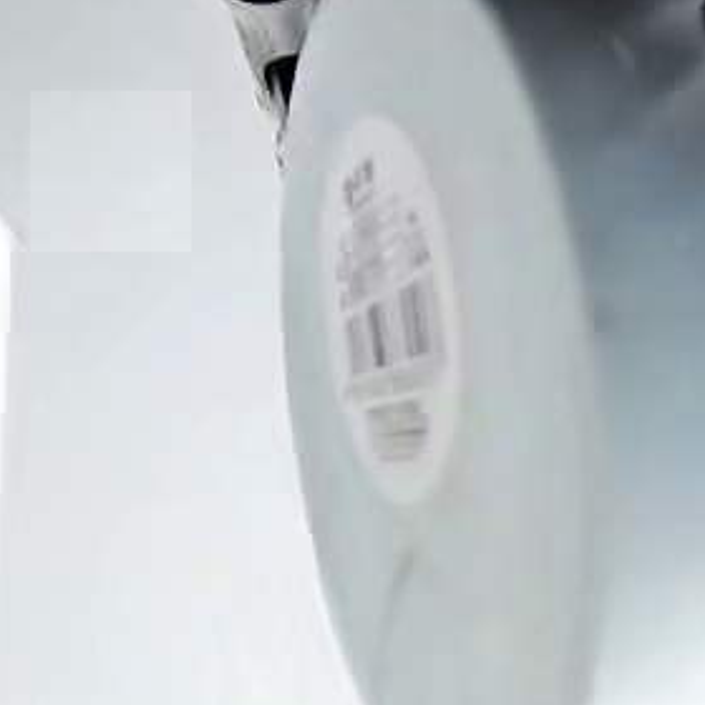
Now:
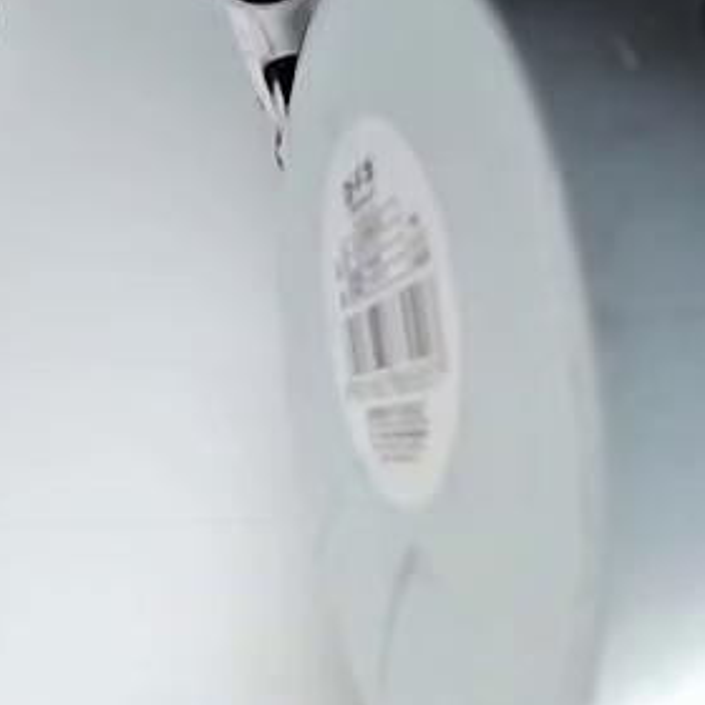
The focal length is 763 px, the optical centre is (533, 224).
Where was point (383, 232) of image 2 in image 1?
moved
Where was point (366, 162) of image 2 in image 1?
moved
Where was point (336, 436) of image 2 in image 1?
on the gripper
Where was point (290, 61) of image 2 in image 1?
on the gripper
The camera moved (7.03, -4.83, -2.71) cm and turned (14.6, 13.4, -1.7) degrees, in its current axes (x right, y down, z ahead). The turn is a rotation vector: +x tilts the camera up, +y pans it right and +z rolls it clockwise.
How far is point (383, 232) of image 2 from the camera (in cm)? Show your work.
In image 1: it moved, so can't triangulate
Depth ≈ 8.6 cm
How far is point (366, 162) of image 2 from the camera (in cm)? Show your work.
In image 1: it moved, so can't triangulate
Depth ≈ 8.8 cm
